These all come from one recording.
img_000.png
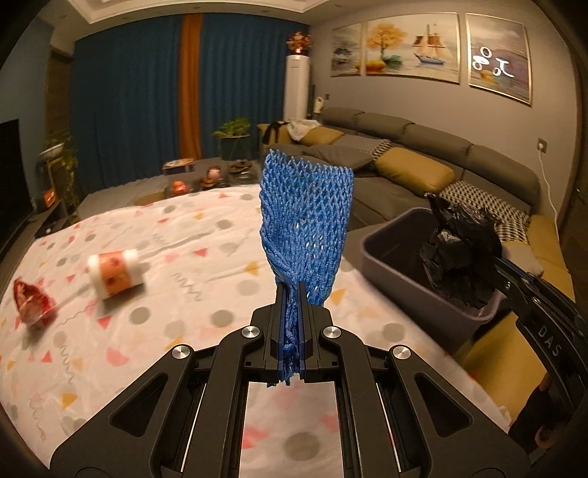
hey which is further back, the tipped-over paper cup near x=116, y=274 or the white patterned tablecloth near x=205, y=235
the white patterned tablecloth
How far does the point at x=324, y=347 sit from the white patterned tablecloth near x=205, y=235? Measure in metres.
about 0.363 m
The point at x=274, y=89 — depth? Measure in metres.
about 2.867 m
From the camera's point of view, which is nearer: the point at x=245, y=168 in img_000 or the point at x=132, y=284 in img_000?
the point at x=132, y=284 in img_000
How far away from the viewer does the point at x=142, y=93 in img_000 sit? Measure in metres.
about 1.996 m
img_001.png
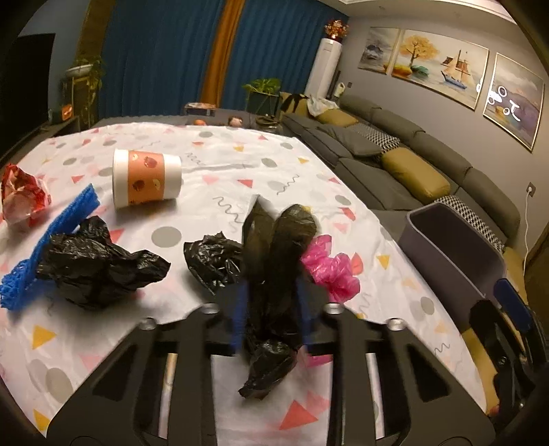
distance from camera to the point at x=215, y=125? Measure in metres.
about 1.168 m
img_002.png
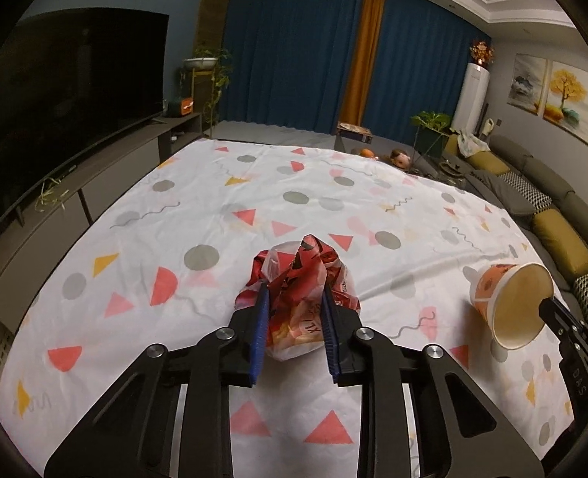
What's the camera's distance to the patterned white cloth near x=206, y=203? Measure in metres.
about 0.251 m
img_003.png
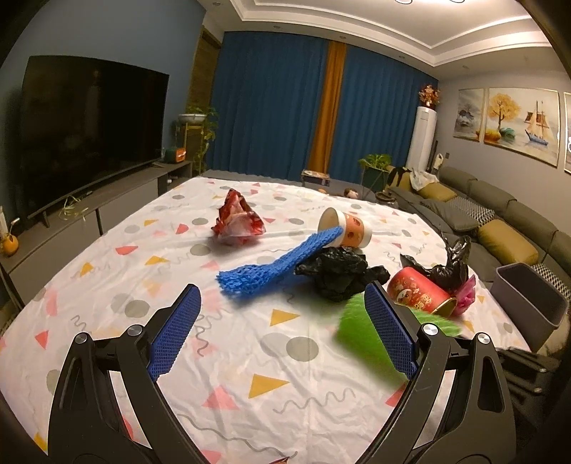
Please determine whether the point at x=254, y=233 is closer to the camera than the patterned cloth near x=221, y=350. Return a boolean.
false
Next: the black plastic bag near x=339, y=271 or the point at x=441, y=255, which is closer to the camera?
the black plastic bag near x=339, y=271
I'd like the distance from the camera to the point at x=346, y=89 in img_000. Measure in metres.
about 2.370 m
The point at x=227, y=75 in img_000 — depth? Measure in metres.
about 2.446 m
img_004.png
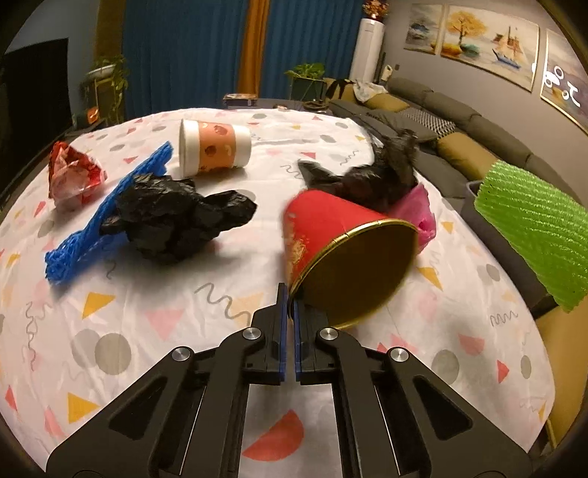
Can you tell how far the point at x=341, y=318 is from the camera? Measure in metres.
about 0.127 m
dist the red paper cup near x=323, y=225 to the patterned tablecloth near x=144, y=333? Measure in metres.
about 0.129 m
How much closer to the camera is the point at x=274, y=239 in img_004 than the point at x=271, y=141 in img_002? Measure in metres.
2.113 m
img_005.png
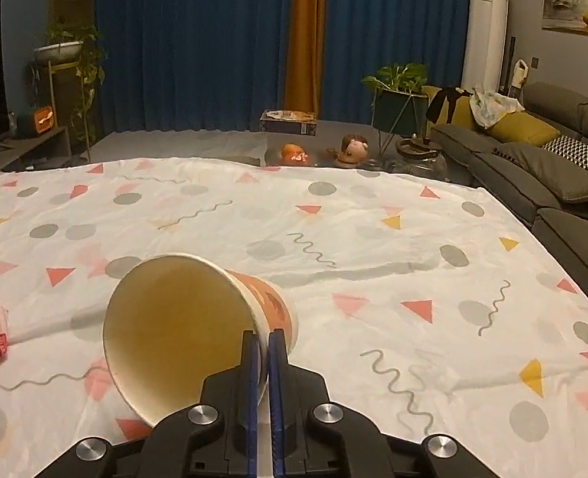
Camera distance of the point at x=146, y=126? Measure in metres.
about 2.951 m
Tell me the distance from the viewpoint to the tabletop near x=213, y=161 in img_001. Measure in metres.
about 0.333 m
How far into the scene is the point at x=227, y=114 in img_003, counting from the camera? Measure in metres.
about 2.920 m
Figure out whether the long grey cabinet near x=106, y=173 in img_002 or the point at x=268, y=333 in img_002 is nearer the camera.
the point at x=268, y=333 in img_002
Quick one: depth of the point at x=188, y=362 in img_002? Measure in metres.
about 0.066 m
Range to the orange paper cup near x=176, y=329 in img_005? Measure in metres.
about 0.140 m
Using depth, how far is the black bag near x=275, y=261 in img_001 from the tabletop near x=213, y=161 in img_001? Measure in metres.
about 0.281 m
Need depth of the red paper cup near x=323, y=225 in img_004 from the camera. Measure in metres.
about 0.109 m
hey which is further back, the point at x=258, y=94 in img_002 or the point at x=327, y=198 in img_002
the point at x=258, y=94 in img_002
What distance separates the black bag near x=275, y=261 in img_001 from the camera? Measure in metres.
about 0.097 m
